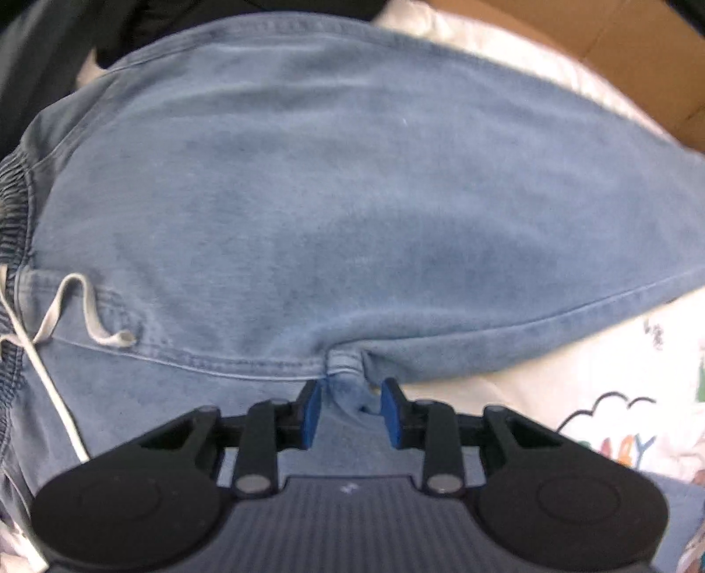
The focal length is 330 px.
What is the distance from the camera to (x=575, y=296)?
209mm

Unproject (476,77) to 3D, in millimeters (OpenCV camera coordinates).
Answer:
(110, -200, 223)

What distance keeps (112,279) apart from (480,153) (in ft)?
0.933

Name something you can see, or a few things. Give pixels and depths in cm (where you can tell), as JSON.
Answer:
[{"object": "elastic waistband", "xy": [13, 212]}, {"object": "white drawstring", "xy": [88, 309], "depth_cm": 17.4}]

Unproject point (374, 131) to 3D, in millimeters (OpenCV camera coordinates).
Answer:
(16, -120, 207)

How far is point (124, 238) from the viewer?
186mm

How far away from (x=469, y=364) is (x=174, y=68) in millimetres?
308

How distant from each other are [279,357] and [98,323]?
0.448 feet

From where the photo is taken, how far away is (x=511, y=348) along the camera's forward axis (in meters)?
0.197

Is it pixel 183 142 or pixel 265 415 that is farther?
pixel 183 142

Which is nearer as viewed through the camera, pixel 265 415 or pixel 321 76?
pixel 265 415

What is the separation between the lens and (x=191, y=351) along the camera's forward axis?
7.18 inches

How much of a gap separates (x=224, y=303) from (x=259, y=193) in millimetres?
73

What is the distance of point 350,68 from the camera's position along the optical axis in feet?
0.668

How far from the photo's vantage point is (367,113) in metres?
0.208

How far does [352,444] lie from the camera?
18.1cm

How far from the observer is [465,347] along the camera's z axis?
7.56 inches
